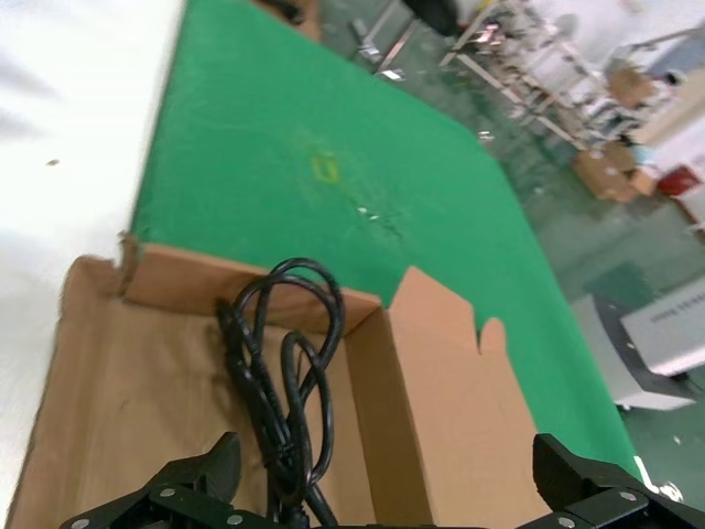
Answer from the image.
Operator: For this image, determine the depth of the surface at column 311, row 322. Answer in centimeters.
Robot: About 33.5 cm from the camera.
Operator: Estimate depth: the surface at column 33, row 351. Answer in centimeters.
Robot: About 23.4 cm from the camera.
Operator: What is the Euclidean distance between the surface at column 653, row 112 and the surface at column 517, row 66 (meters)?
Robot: It comes to 1.508 m.
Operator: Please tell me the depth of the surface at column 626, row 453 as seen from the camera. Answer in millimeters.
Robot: I'd estimate 508 mm.
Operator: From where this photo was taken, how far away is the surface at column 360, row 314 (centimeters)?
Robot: Maybe 33.8 cm.
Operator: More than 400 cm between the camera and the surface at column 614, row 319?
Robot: nope
